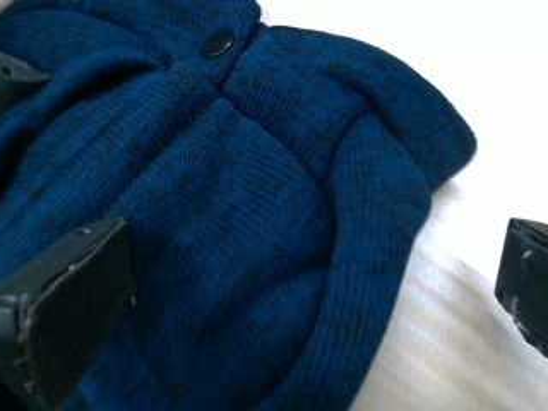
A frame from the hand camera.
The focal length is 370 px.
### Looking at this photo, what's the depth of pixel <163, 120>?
From the viewpoint of this photo, pixel <163, 120> is 10.8 centimeters away.

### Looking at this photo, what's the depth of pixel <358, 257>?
From the viewpoint of this photo, pixel <358, 257> is 9.3 centimeters away.

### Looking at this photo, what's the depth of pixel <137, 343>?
From the viewpoint of this photo, pixel <137, 343> is 8.4 centimeters away.

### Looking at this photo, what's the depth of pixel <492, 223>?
From the viewpoint of this photo, pixel <492, 223> is 10.8 centimeters away.

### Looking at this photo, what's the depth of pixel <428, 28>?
From the viewpoint of this photo, pixel <428, 28> is 13.6 centimeters away.

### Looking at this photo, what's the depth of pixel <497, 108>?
From the viewpoint of this photo, pixel <497, 108> is 12.1 centimeters away.

